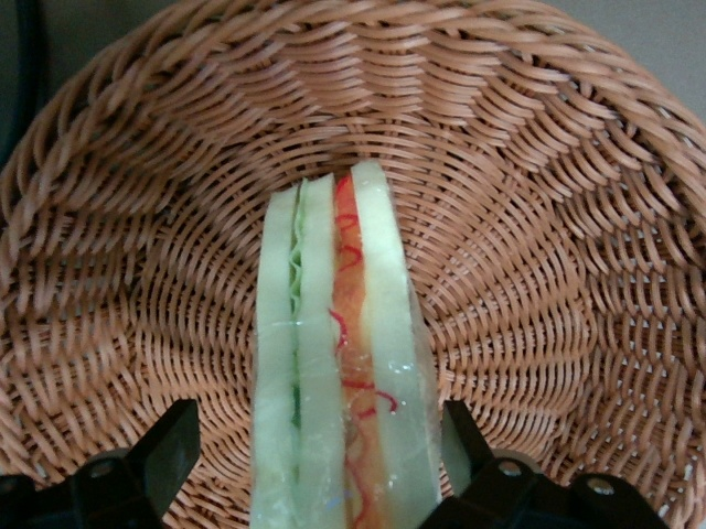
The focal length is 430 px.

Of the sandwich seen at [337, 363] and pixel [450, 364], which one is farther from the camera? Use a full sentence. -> Between pixel [450, 364] and the sandwich seen at [337, 363], the one lying at greater depth is pixel [450, 364].
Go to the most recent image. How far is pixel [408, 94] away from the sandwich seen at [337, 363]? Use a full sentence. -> Measured point to point, pixel [408, 94] and the sandwich seen at [337, 363] are 101 mm apart.
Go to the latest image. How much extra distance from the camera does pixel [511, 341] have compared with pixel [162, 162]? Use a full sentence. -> The difference in camera distance, pixel [511, 341] minus pixel [162, 162], is 25 mm.
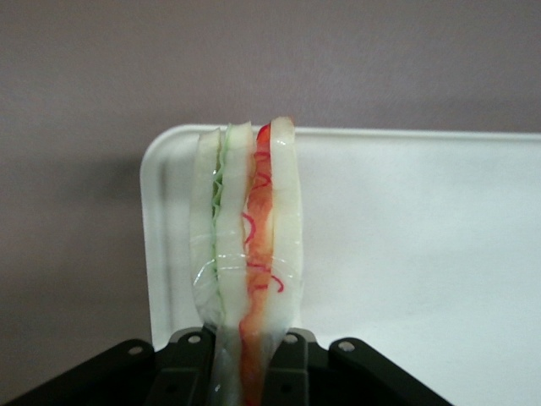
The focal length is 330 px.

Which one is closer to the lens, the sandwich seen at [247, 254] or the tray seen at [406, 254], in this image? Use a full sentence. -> In the comparison between the sandwich seen at [247, 254] and the tray seen at [406, 254], the closer to the camera is the sandwich.
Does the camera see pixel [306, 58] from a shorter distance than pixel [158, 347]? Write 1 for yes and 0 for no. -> 1
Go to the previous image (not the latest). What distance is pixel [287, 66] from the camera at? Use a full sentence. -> Pixel [287, 66] has a depth from the camera of 145 mm.
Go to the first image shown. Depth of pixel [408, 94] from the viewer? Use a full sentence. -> The depth at pixel [408, 94] is 159 mm.
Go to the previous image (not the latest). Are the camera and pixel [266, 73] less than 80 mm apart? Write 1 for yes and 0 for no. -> 0
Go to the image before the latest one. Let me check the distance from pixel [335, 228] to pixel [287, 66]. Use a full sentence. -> From pixel [335, 228] to pixel [287, 66] it is 57 mm.
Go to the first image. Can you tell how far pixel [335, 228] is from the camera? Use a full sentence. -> In camera coordinates, pixel [335, 228] has a depth of 150 mm.
